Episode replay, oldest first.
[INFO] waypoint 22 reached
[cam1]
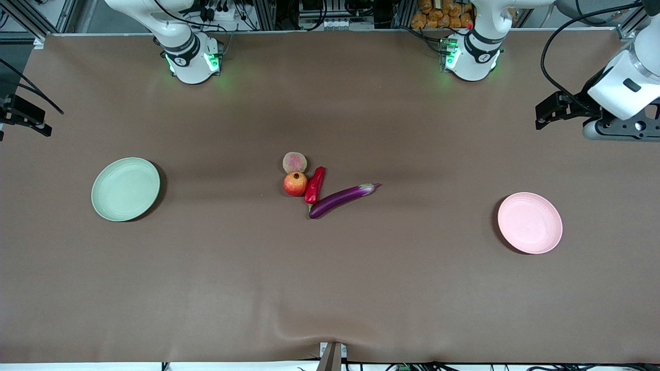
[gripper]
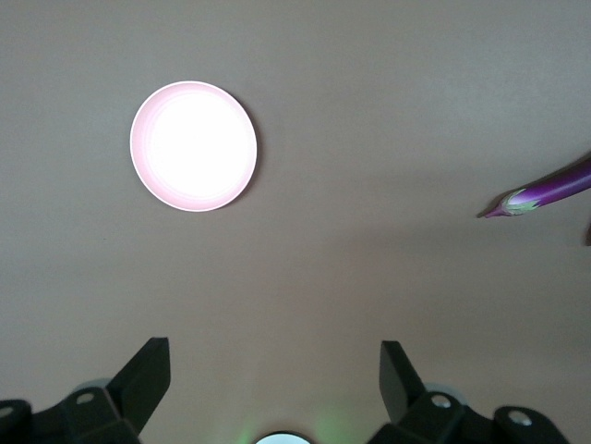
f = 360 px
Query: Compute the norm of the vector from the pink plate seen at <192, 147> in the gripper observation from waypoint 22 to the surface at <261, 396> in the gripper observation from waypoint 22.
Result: 18.6 inches
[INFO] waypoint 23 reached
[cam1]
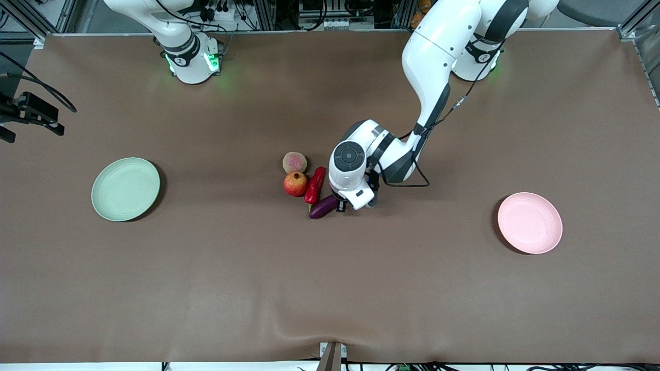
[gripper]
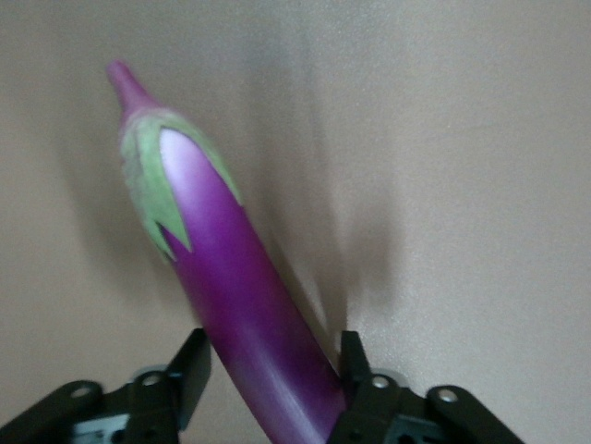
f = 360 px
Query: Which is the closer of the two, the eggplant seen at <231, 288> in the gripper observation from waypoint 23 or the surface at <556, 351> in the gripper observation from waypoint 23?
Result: The eggplant seen at <231, 288> in the gripper observation from waypoint 23
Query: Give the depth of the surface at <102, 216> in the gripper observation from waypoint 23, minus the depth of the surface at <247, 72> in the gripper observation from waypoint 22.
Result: -15.3 inches
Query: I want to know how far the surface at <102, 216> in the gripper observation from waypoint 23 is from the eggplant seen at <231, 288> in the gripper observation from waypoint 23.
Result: 3.1 inches
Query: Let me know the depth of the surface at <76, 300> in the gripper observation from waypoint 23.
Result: 6.6 inches
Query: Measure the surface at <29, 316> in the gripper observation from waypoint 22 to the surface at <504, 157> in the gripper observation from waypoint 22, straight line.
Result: 34.4 inches
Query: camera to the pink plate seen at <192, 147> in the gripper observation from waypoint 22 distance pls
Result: 22.5 inches
